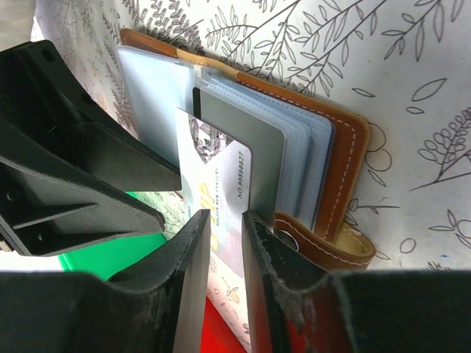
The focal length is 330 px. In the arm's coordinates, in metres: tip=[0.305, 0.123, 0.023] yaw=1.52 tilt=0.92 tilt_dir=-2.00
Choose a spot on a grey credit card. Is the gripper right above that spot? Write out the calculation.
Grey credit card: at (216, 111)
Spot straight below the gripper: (258, 198)
Gap right in the image ~ -0.017 m
Gap up in the image ~ 0.042 m
Image right, in the arm's axes = (cos(yaw), sin(yaw)) = (cos(1.52), sin(1.52)) = (0.051, 0.999)
Image up, in the arm's axes = (-sin(yaw), cos(yaw)) = (-0.999, 0.051)
Move = gap right * image right + gap up * image up = -0.017 * (0.051, 0.999) + 0.042 * (-0.999, 0.051) = (-0.043, -0.015) m
Target = tip + move = (0.305, 0.123) + (-0.043, -0.015) = (0.262, 0.108) m
Distance to move = sqrt((-0.043)**2 + (-0.015)**2) = 0.046 m
Lined up (within 0.02 m)? 0.046 >= 0.02, so no
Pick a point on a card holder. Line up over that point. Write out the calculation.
Card holder: at (334, 245)
Spot straight below the gripper: (258, 198)
Gap right in the image ~ 0.049 m
Gap up in the image ~ 0.010 m, after correcting for the viewing angle (in raw pixels, the point is below the landing spot)
Image right, in the arm's axes = (cos(yaw), sin(yaw)) = (cos(1.52), sin(1.52)) = (0.051, 0.999)
Image up, in the arm's axes = (-sin(yaw), cos(yaw)) = (-0.999, 0.051)
Move = gap right * image right + gap up * image up = 0.049 * (0.051, 0.999) + 0.010 * (-0.999, 0.051) = (-0.007, 0.049) m
Target = tip + move = (0.305, 0.123) + (-0.007, 0.049) = (0.298, 0.172) m
Distance to move = sqrt((-0.007)**2 + 0.049**2) = 0.049 m
Lined up before moving (within 0.02 m)? 0.049 >= 0.02, so no
